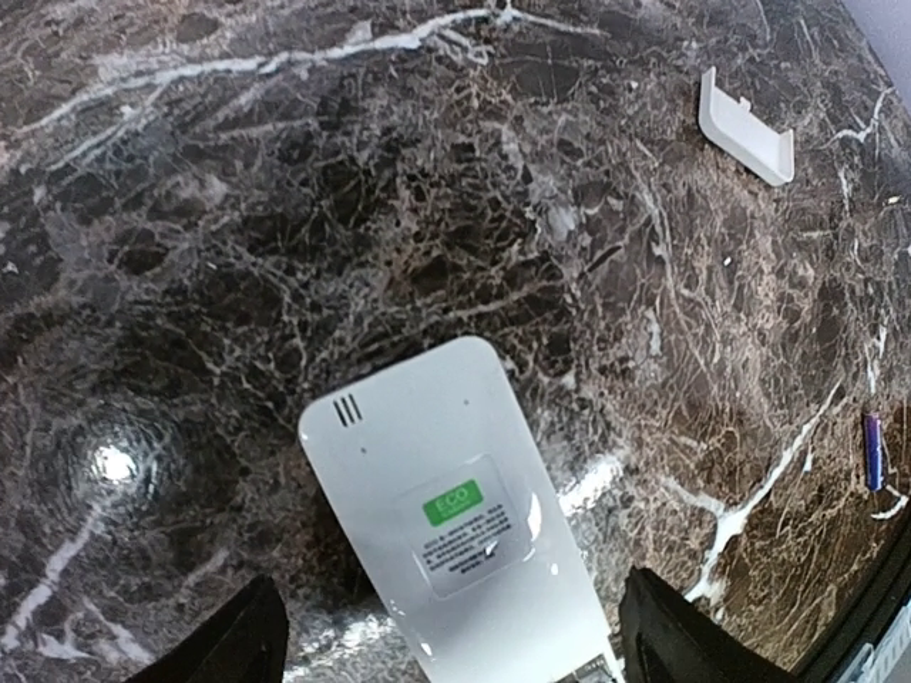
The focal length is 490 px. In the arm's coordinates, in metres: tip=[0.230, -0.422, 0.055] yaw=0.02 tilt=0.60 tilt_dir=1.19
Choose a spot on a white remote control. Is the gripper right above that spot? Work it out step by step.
White remote control: at (453, 520)
Where the gripper would land: (430, 568)
Error right in the picture ≈ 0.006 m
Error up in the picture ≈ 0.013 m
Picture right, in the arm's axes = (cos(yaw), sin(yaw)) = (cos(0.02), sin(0.02)) = (1.000, 0.020)
Picture up, in the arm's axes = (-sin(yaw), cos(yaw)) = (-0.020, 1.000)
Move = error right · picture right + error up · picture up = 0.006 · (1.000, 0.020) + 0.013 · (-0.020, 1.000) = (0.006, 0.013) m
New position = tip + move = (0.230, -0.422) + (0.006, 0.013) = (0.236, -0.409) m
Length of the move = √(0.006² + 0.013²) = 0.014 m
Lined up (within 0.02 m)? 0.014 < 0.02, so yes
